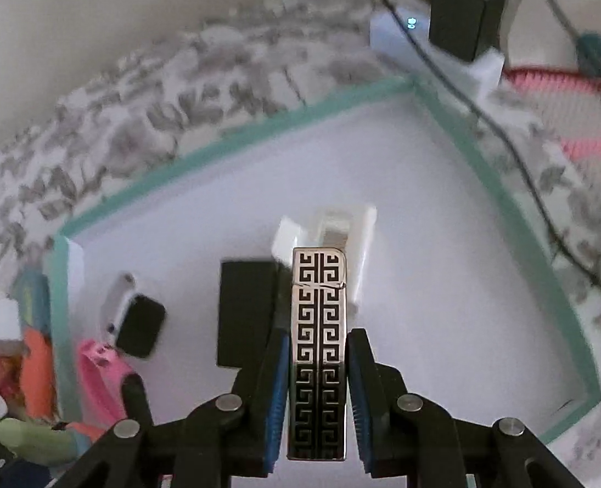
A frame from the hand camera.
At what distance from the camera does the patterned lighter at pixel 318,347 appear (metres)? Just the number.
0.112

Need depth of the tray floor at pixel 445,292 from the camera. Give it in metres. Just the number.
0.170

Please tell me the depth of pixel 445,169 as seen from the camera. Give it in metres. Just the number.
0.200

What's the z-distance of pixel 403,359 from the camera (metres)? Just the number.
0.161

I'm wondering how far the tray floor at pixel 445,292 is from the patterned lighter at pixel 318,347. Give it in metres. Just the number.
0.094

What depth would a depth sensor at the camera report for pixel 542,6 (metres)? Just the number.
0.182

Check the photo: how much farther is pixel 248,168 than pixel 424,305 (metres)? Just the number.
0.060

